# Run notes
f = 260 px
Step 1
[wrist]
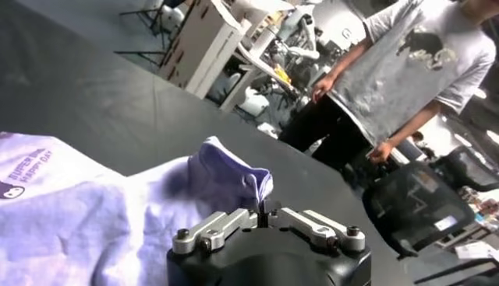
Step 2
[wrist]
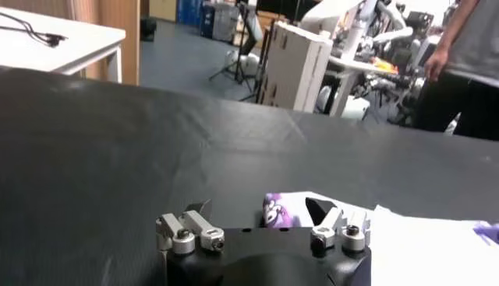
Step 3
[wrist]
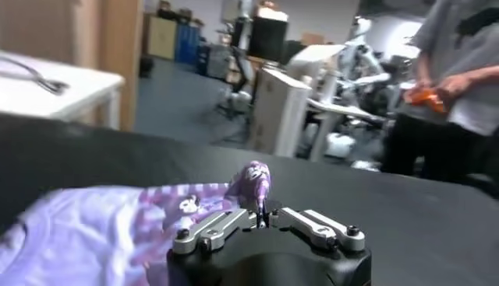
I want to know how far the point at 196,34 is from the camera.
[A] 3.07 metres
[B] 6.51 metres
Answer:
[B]
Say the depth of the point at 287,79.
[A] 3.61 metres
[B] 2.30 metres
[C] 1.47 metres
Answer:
[C]
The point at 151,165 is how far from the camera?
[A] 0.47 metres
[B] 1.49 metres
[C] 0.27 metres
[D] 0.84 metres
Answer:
[A]
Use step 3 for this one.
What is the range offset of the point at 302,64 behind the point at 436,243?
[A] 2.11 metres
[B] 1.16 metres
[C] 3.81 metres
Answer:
[A]
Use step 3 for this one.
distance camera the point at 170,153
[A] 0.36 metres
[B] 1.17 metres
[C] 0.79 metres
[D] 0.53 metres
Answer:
[D]
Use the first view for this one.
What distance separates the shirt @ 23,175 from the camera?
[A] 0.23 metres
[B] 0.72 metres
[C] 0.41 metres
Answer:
[A]
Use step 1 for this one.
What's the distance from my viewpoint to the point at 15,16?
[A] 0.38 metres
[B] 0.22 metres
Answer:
[A]
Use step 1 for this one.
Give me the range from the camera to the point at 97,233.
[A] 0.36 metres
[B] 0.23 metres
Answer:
[B]
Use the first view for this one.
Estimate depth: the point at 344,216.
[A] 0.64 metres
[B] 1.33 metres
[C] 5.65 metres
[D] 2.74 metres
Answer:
[A]
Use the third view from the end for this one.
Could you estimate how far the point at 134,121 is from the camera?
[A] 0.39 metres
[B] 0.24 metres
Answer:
[A]
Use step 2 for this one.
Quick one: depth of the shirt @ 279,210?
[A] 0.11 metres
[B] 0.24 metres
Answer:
[B]
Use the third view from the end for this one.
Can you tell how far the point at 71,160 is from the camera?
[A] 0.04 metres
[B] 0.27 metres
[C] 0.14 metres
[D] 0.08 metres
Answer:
[B]
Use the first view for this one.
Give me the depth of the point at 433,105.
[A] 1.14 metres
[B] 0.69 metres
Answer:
[A]
